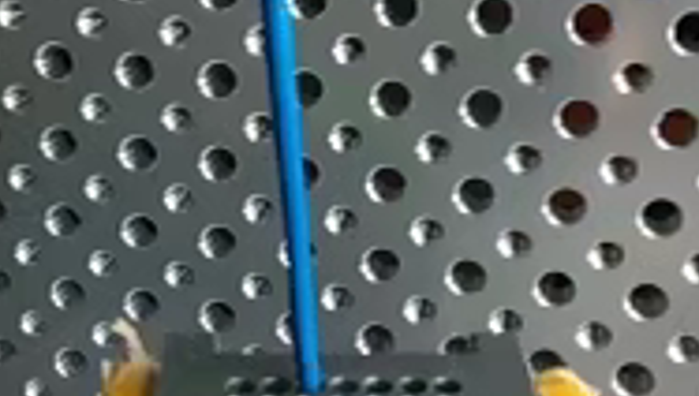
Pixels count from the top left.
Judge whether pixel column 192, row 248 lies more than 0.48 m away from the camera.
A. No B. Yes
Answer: A
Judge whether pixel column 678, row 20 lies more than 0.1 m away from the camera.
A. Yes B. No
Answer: A
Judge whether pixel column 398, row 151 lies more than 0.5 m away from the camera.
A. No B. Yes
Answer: A
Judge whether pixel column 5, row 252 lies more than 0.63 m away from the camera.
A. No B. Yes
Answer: A
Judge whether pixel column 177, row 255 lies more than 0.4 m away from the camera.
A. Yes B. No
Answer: B
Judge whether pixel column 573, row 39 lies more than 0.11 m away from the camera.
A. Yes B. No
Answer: A
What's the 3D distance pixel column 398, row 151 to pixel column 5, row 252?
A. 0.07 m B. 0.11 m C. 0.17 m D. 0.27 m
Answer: B
